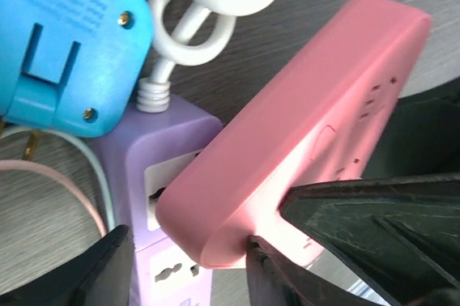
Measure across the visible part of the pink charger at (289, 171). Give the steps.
True size ~ 13.2 cm
Opposite edges: (200, 264), (428, 29)
Apparent size = sqrt((428 - 200)**2 + (264 - 29)**2) = 327 px
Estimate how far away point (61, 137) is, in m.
0.142
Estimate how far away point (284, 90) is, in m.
0.135
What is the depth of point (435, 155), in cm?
19.2
